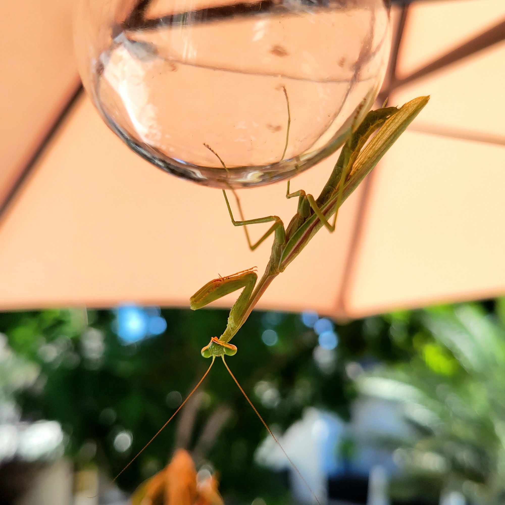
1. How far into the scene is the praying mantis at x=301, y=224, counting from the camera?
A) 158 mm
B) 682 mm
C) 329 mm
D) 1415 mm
A
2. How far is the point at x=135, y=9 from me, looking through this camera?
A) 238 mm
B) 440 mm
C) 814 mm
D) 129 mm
D
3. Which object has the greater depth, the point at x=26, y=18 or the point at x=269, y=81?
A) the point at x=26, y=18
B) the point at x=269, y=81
A
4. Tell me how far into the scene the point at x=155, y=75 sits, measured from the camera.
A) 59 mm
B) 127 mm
B
